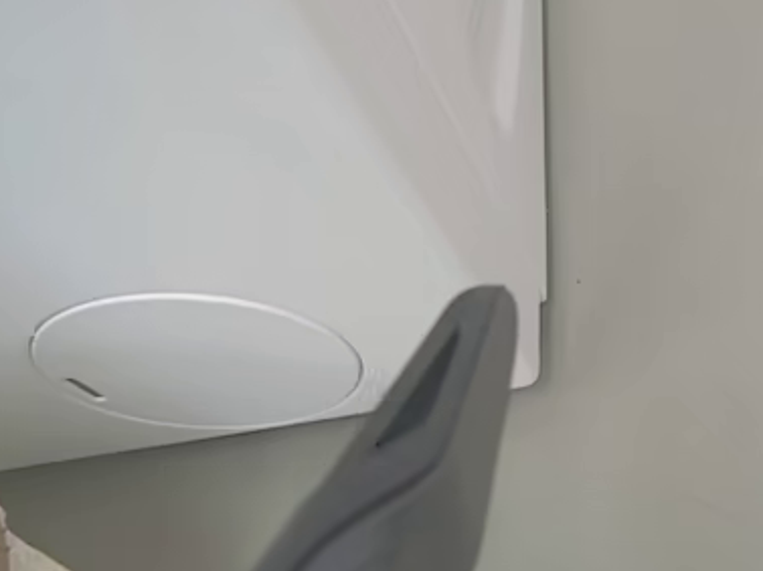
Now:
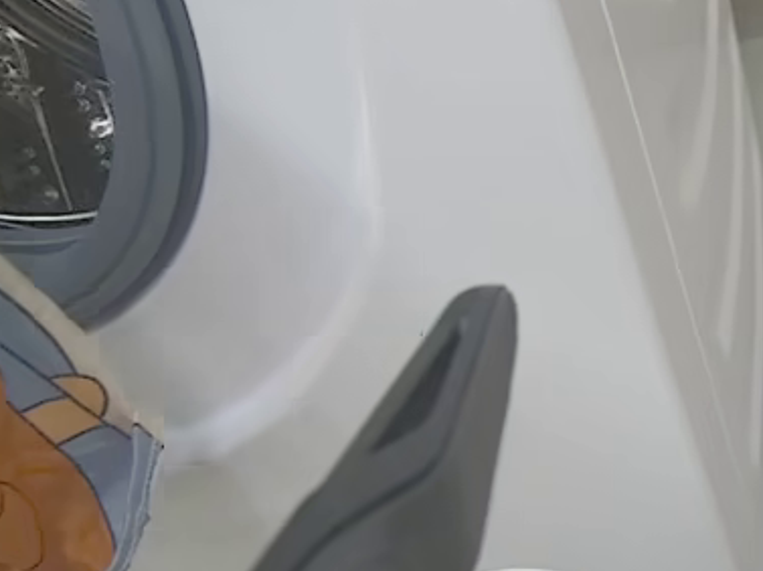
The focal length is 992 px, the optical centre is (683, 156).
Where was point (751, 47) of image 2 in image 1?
out of view
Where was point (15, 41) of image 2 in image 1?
out of view
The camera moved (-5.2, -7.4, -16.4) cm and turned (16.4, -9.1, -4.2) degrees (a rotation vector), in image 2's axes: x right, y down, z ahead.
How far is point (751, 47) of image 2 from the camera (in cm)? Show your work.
Same point in image 1: out of view, so can't triangulate
Depth by eye ≈ 101.4 cm
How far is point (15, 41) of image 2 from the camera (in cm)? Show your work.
Same point in image 1: out of view, so can't triangulate
Depth by eye ≈ 66.0 cm
